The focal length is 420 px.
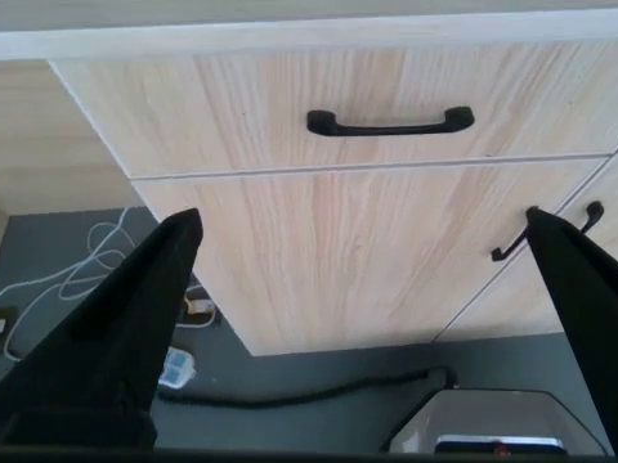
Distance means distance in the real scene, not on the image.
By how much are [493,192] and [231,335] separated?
0.79 m

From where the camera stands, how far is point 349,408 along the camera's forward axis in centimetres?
97.3

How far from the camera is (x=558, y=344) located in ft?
3.38

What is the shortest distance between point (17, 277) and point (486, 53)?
121.9 centimetres

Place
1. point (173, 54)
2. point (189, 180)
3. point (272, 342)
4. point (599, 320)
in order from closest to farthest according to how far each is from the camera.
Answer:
point (599, 320) → point (173, 54) → point (189, 180) → point (272, 342)

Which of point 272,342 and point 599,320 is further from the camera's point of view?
point 272,342

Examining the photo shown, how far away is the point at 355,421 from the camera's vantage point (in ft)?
3.15

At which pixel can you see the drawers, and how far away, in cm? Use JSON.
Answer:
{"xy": [247, 89], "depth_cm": 29.6}

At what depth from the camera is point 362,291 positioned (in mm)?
659

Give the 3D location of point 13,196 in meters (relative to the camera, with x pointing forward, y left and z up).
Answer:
(1.138, 0.739, 0.089)

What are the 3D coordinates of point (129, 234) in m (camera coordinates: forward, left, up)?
(1.175, 0.471, -0.009)

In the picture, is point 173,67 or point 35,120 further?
point 35,120

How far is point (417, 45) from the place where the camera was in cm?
26.9

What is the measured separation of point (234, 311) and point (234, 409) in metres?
0.40

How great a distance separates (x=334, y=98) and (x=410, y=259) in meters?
0.31

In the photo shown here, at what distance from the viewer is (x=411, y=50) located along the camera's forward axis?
27.3 centimetres

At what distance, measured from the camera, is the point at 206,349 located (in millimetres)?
1043

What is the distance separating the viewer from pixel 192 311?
108.5 cm
